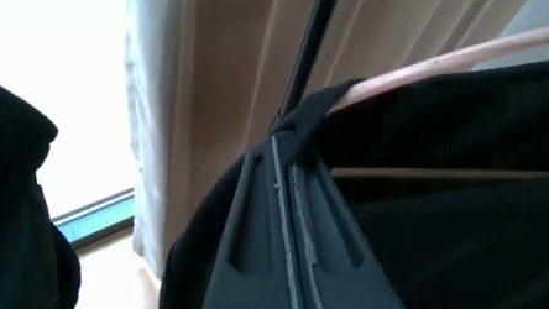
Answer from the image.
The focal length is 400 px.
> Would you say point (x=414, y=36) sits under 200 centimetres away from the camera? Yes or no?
yes
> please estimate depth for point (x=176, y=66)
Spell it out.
fifty-two centimetres
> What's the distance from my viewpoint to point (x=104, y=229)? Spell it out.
one hundred seventeen centimetres
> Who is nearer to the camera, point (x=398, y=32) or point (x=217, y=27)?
point (x=217, y=27)
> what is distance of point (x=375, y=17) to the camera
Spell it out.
eighty centimetres
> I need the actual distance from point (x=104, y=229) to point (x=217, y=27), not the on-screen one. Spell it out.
eighty-two centimetres
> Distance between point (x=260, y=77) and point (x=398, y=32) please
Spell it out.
thirty-four centimetres
